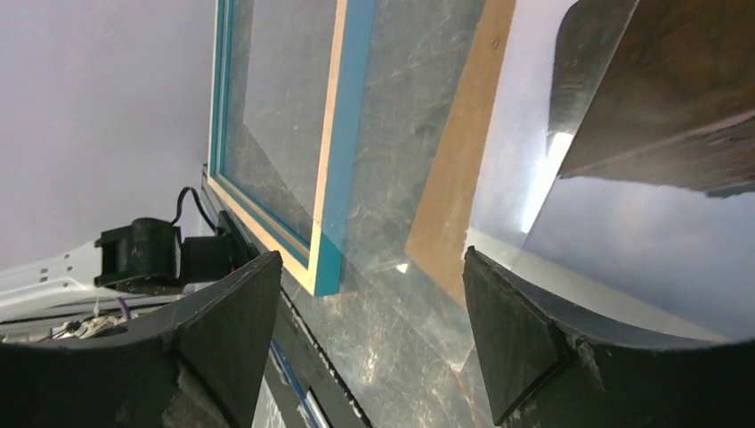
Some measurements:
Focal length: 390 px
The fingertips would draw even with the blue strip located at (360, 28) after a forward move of 17 cm.
